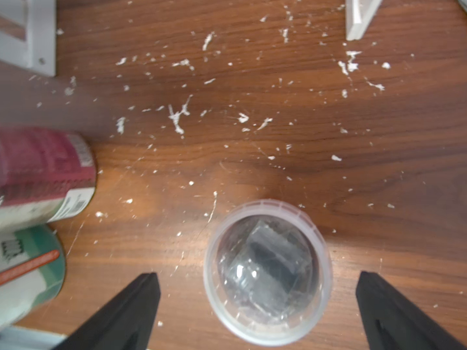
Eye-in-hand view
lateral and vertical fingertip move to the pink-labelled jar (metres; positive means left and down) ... 0.171, -0.012
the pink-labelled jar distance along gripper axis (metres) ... 0.066
